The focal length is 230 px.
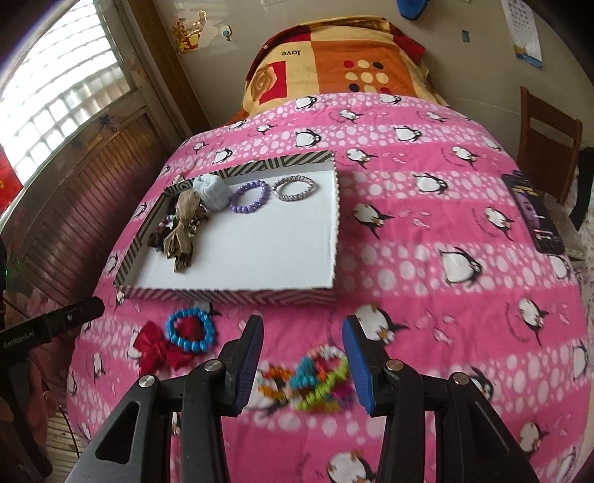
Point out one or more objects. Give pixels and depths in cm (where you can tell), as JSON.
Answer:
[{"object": "striped-rim white tray", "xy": [260, 260], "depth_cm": 26.7}, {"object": "orange patterned blanket", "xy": [334, 63]}, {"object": "phone", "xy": [535, 212]}, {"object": "colourful bead bracelet", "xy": [316, 379]}, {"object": "silver bracelet", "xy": [294, 188]}, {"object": "blue bead bracelet", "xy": [190, 331]}]

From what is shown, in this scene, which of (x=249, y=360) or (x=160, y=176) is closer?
(x=249, y=360)

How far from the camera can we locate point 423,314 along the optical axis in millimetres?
189

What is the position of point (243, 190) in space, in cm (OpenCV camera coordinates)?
(-9.0, -11.8, 35.2)

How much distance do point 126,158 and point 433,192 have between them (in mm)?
777

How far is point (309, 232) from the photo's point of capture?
27.2 centimetres

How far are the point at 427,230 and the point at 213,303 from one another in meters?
0.265

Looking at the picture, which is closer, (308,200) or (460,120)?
(308,200)

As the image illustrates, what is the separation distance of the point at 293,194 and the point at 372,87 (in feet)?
1.294

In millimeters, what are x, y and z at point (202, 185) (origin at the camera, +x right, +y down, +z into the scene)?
(-154, -124, 327)

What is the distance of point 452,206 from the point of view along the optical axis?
9.78 inches

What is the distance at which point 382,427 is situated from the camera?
0.469 feet

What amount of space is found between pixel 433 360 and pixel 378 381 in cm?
13.7

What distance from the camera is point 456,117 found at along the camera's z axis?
345mm

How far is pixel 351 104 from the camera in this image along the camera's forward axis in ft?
1.329

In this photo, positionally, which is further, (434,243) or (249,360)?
(434,243)

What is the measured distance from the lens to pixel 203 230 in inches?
12.76

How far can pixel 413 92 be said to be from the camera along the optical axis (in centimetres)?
39.6
